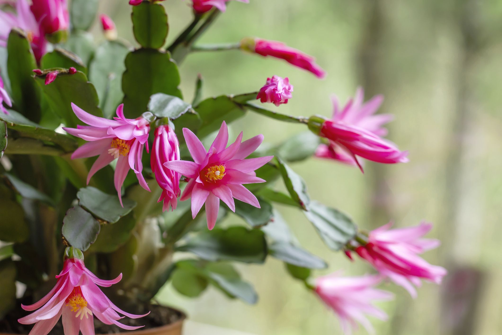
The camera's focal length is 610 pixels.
[request] Measure longest side of the pink flower bud @ (161,172). Answer in a sentence.
[reply] The real-world length of the pink flower bud @ (161,172) comes to approximately 3.4 centimeters.
[request] how wide the pink flower bud @ (161,172) is? Answer in a sentence.
[reply] The pink flower bud @ (161,172) is roughly 1.2 centimeters across.
[request] how long the flat green leaf segment @ (23,76) in real life
Answer in a sentence.
[reply] End to end, the flat green leaf segment @ (23,76) spans about 4.5 centimeters.
